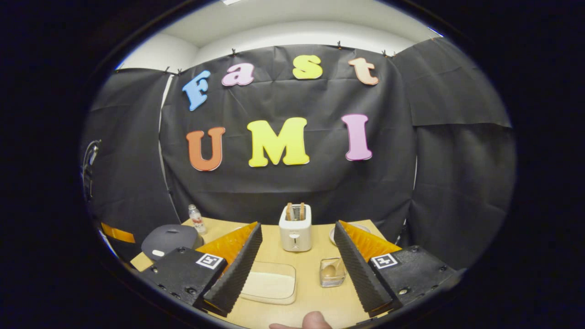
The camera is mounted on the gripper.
Does the gap between the lens and the point at (273, 237) exceed 12 in?
yep

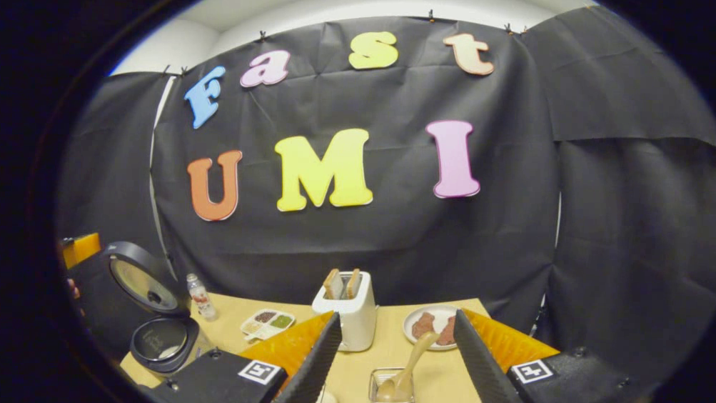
Does the gap between the lens and the point at (381, 168) exceed 16 in?
yep

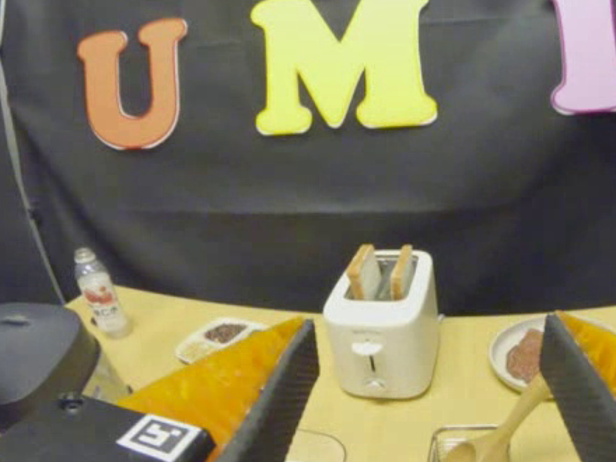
Does the gap between the lens and the point at (35, 144) exceed 58 in?
nope

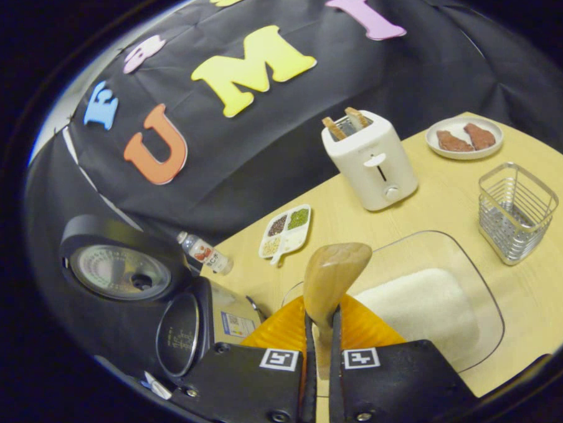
Does the gap between the lens and the white toaster near (370, 162) exceed 20 in?
nope

